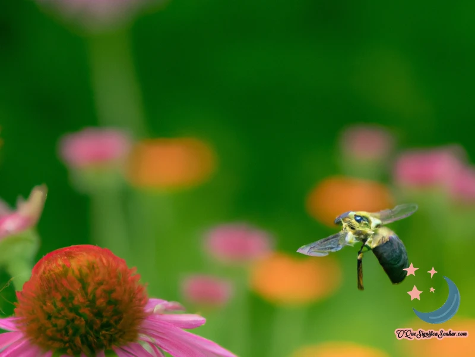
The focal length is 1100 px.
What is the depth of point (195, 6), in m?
0.719
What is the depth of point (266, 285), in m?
0.463
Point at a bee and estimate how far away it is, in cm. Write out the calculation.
Location: (369, 240)
Edges: (300, 247), (401, 241)
Size in the image = √((401 − 300)² + (247 − 241)²) = 101 px
Physical size ≈ 2.2 cm
Distance from the camera = focal length × physical size / size in the image = 1100 × 2.2 / 101 = 24.0 cm
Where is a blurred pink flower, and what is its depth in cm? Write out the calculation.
Location: (95, 147)
Edges: (59, 150), (131, 145)
Size in the image = √((131 − 59)² + (150 − 145)²) = 72 px
Physical size ≈ 3.2 cm
Distance from the camera = focal length × physical size / size in the image = 1100 × 3.2 / 72 = 48.9 cm
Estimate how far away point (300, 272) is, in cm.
47.0
